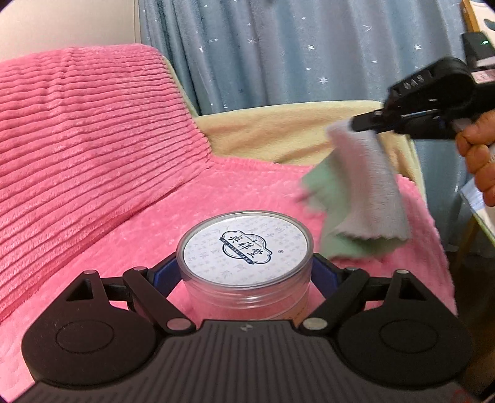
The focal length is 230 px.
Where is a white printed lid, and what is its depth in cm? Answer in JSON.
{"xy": [243, 249], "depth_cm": 12.8}
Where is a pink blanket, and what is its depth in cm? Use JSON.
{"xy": [109, 170], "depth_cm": 38.8}
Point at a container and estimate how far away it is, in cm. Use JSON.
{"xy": [244, 265], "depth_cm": 11.7}
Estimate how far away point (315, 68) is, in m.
0.602
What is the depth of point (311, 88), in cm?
63.8
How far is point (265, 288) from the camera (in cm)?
10.4
